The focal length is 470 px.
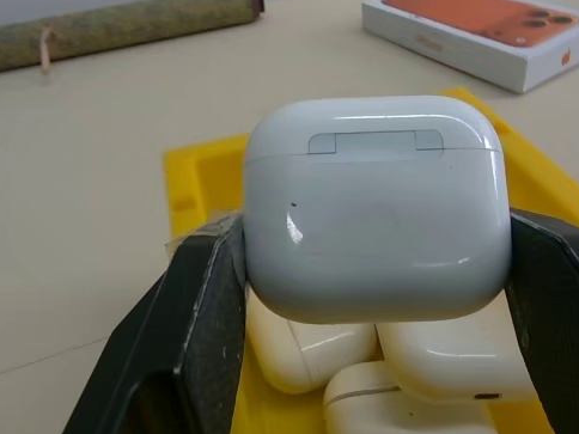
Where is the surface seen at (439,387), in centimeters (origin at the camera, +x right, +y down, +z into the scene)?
(4.5, 5.2, 14.3)

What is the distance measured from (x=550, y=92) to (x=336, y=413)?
12.44 inches

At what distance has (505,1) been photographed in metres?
0.408

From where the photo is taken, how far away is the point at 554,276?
7.2 cm

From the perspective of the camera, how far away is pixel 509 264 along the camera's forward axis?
8.6 cm

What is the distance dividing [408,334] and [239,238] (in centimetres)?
8.0

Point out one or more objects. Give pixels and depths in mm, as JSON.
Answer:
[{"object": "white case", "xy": [376, 207], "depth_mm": 86}]

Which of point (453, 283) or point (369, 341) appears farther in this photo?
point (369, 341)

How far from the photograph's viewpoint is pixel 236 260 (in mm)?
89

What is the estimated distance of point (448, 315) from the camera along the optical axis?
0.087 m

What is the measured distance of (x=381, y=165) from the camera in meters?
0.087

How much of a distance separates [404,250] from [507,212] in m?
0.022

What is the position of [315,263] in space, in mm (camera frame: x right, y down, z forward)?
(5, 8, 85)

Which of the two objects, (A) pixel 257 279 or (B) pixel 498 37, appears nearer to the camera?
(A) pixel 257 279

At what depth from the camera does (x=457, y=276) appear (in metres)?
0.082

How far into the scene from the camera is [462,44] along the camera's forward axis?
37.2 centimetres

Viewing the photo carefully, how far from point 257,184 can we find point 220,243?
0.050 ft

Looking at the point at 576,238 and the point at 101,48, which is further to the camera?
the point at 101,48
